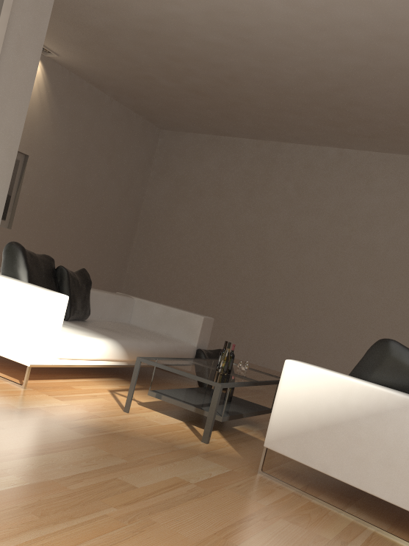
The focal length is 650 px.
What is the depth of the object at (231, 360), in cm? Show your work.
Edge pixels: (234, 344), (228, 373)
Real size: about 24.1 cm
Size in the image = sqrt((234 - 228)^2 + (373 - 344)^2) = 30 px
Depth = focal length * real size / size in the image = 650 * 24.1 / 30 = 522.2 cm
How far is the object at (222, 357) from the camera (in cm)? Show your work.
Edge pixels: (224, 342), (220, 370)
Real size: about 23.1 cm
Size in the image = sqrt((224 - 220)^2 + (370 - 342)^2) = 28 px
Depth = focal length * real size / size in the image = 650 * 23.1 / 28 = 536.3 cm
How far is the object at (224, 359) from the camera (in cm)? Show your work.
Edge pixels: (228, 341), (221, 373)
Real size: about 25.7 cm
Size in the image = sqrt((228 - 221)^2 + (373 - 341)^2) = 33 px
Depth = focal length * real size / size in the image = 650 * 25.7 / 33 = 506.2 cm
